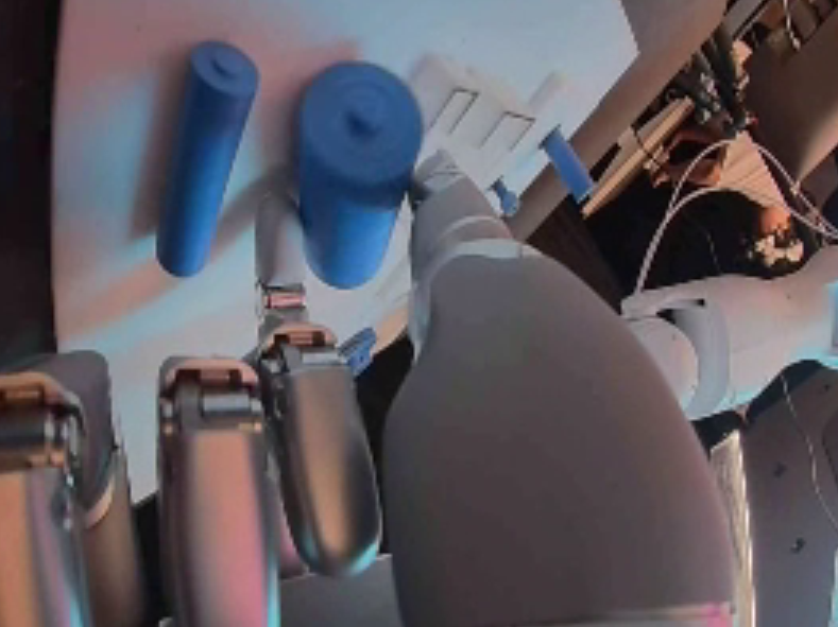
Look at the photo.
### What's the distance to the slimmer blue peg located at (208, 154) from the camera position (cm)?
7.9

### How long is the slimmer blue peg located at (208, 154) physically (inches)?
1.9

